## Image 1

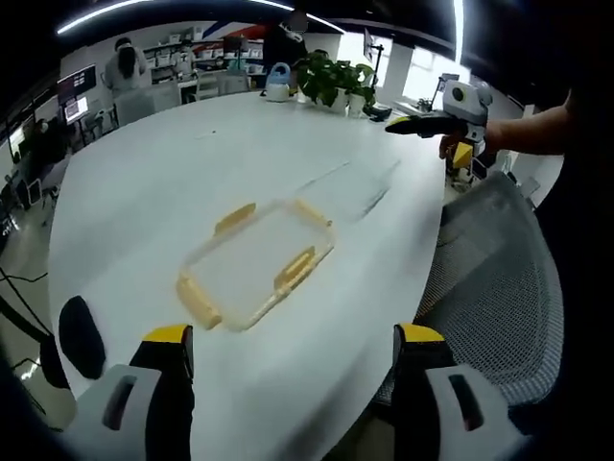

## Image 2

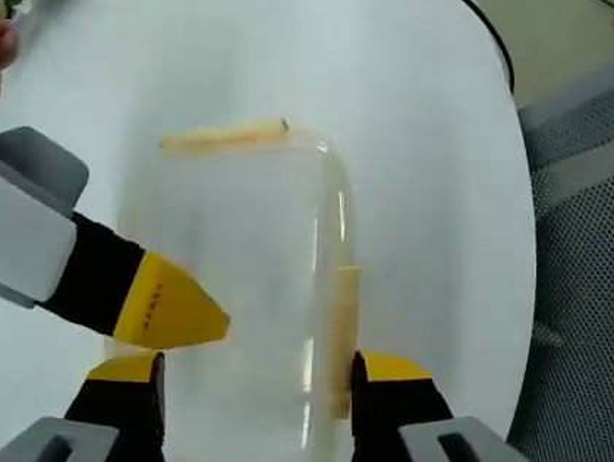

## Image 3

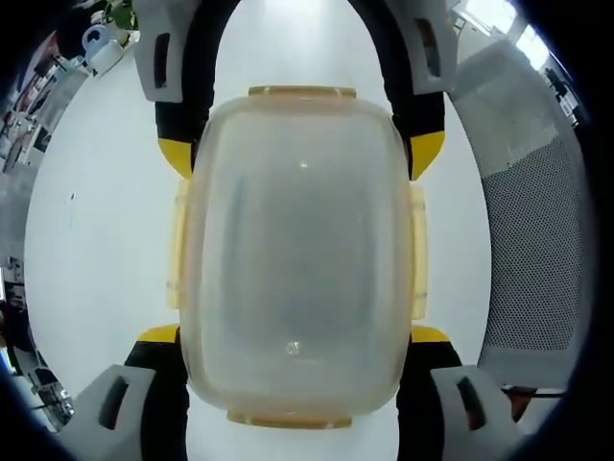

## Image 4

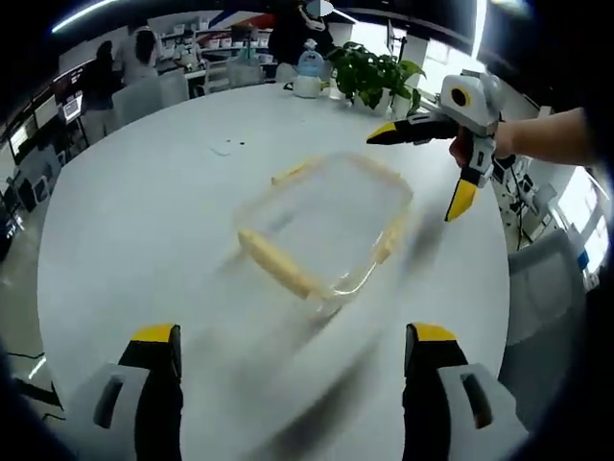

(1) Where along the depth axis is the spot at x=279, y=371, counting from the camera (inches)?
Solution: Its depth is about 5.5 inches.
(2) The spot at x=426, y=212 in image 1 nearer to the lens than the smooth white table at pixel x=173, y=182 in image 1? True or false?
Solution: false
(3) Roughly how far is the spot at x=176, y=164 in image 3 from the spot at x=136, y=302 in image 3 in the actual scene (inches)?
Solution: Approximately 6.1 inches.
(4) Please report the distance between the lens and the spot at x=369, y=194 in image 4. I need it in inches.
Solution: That's 11.9 inches.
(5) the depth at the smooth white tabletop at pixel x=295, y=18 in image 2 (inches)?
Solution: 8.5 inches, roughly.
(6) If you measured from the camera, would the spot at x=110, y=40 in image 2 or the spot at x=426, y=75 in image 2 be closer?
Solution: The spot at x=426, y=75 in image 2 is closer to the camera.
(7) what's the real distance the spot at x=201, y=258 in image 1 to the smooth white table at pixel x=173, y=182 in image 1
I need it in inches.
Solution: Close to 7.5 inches.
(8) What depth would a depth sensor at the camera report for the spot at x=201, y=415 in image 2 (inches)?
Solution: It's 7.5 inches away.
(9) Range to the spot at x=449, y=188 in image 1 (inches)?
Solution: The camera is 90.0 inches from the spot at x=449, y=188 in image 1.
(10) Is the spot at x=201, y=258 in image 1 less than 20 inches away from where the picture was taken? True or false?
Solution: true
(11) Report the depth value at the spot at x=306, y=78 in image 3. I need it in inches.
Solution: I'd estimate 7.3 inches.
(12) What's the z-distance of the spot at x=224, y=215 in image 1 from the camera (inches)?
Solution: Its depth is about 10.6 inches.
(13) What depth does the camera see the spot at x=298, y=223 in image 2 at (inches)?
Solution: Around 7.7 inches.
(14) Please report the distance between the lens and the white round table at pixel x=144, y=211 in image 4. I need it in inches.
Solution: Looks like 9.0 inches.
